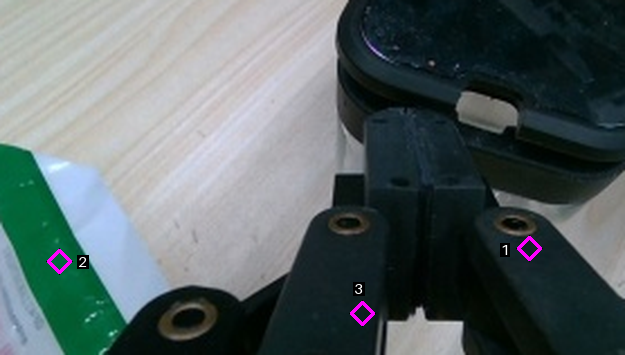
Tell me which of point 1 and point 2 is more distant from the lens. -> point 2
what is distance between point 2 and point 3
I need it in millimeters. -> 80 millimetres
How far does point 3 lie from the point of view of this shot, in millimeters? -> 58 millimetres
